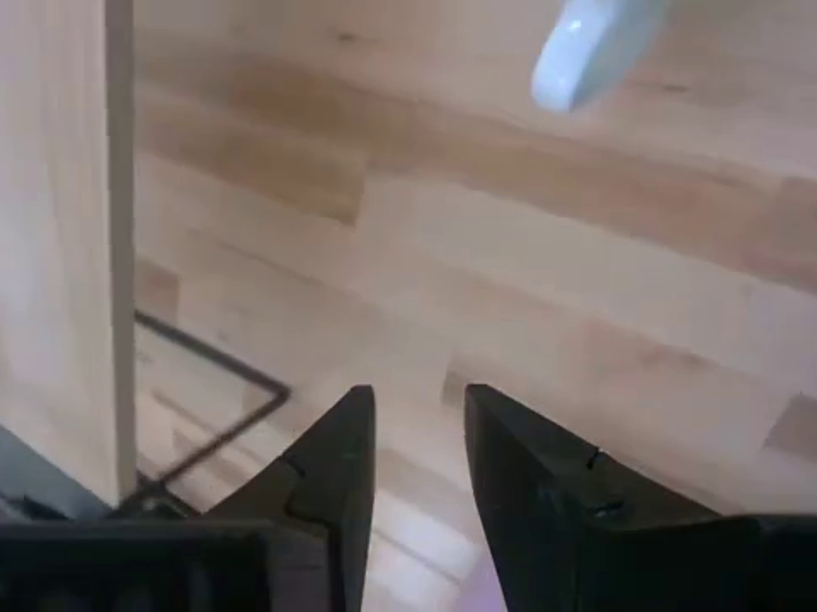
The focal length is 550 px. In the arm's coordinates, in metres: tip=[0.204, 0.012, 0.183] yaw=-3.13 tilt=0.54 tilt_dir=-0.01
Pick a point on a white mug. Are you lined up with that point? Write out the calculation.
White mug: at (605, 31)
Where the gripper would land: (598, 229)
Gap right in the picture ≈ 0.009 m
Gap up in the picture ≈ 0.076 m
Picture right, in the arm's axes = (cos(yaw), sin(yaw)) = (cos(-3.13), sin(-3.13)) = (-1.000, -0.012)
Picture up, in the arm's axes = (-sin(yaw), cos(yaw)) = (0.012, -1.000)
Move = gap right * picture right + gap up * picture up = 0.009 * (-1.000, -0.012) + 0.076 * (0.012, -1.000) = (-0.008, -0.076) m
Target = tip + move = (0.204, 0.012) + (-0.008, -0.076) = (0.196, -0.064) m
Distance to move = sqrt((-0.008)^2 + (-0.076)^2) = 0.076 m
Lined up (within 0.02 m)? 0.076 >= 0.02, so no
